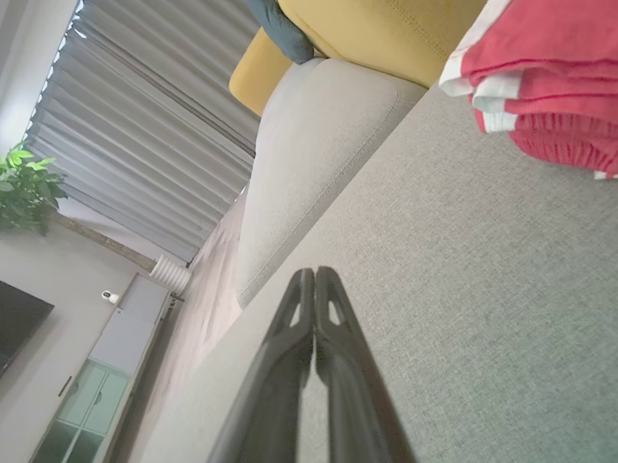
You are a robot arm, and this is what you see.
From the lens, the point at (x=92, y=81) is about 3.50 m away.
The distance from the camera to the point at (x=597, y=20) comes out to 0.13 m.
The point at (x=92, y=81) and the point at (x=64, y=275) are 1.84 m apart.
The point at (x=503, y=341) sits deeper in the scene than the point at (x=360, y=360), by 0.10 m.
In this image, the depth of the point at (x=64, y=275) is roughly 3.12 m.
Comparing the point at (x=112, y=214) and the point at (x=152, y=10), the smaller distance from the camera belongs to the point at (x=152, y=10).
The straight-line distance between the point at (x=360, y=360) and the point at (x=597, y=20) is 0.15 m.
A straight line from the point at (x=503, y=341) to the point at (x=112, y=214) would be 4.56 m long.
